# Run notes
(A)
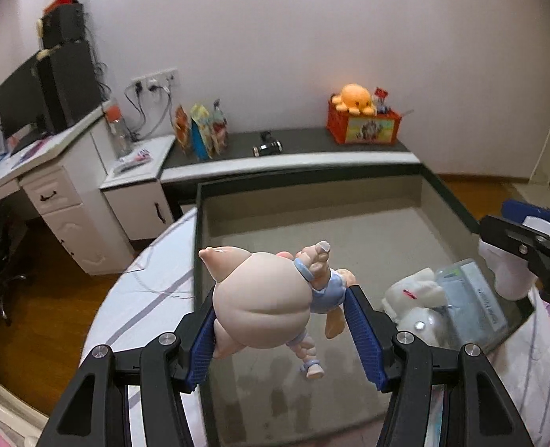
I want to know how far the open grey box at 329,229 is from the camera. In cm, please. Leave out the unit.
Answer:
26.8
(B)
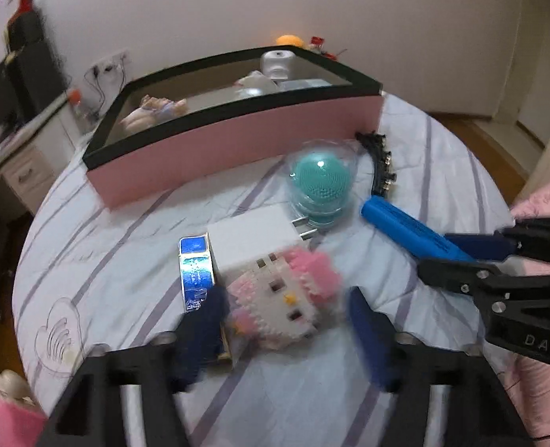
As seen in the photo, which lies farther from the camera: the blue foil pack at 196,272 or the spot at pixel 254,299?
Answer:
blue foil pack at 196,272
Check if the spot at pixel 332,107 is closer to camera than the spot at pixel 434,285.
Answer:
no
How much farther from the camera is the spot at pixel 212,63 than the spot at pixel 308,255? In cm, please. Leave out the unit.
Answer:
19.7
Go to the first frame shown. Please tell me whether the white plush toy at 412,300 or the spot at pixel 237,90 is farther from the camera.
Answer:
spot at pixel 237,90
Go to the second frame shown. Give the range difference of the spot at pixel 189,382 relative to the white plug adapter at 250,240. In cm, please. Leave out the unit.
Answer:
-7.5
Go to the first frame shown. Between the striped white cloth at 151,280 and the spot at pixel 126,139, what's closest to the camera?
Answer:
striped white cloth at 151,280
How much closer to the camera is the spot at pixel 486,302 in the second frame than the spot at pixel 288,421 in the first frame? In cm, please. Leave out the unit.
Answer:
6.0
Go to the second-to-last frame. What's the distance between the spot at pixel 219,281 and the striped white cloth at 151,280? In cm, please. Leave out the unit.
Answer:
17.9
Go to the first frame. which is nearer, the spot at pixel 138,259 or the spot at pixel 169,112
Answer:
spot at pixel 138,259
